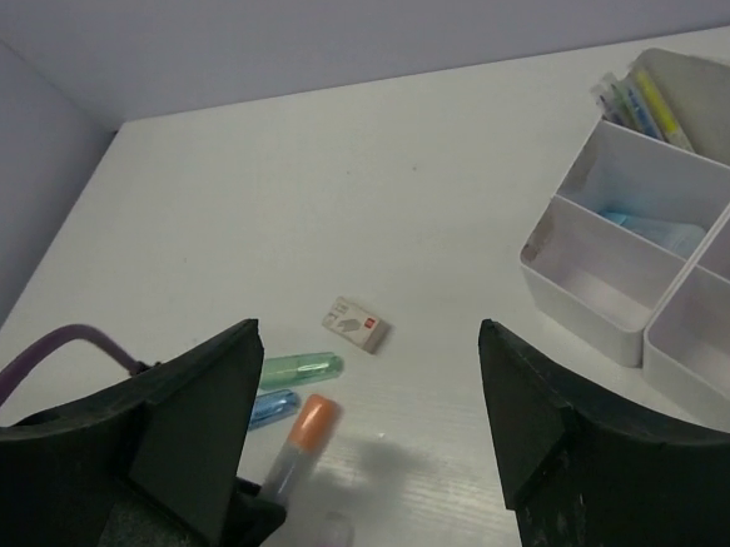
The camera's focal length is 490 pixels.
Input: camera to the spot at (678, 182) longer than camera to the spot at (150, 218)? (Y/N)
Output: N
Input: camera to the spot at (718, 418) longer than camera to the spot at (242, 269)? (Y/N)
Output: N
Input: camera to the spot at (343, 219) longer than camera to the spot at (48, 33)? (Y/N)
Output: N
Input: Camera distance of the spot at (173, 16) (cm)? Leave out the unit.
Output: 60.1
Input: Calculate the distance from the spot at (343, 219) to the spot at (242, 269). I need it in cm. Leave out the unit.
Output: 12.7
